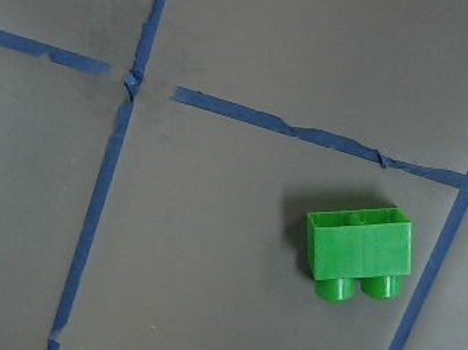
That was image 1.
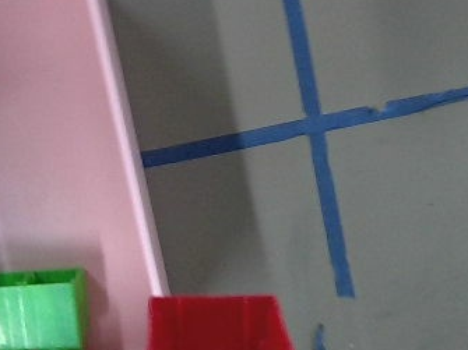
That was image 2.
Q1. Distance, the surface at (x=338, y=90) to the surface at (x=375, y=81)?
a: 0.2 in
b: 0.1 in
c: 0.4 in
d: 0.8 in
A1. d

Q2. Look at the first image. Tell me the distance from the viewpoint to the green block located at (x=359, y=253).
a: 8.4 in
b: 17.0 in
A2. b

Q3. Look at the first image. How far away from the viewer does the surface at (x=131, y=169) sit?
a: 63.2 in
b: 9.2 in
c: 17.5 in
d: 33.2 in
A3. c

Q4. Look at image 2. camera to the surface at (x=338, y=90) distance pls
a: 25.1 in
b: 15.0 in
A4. b

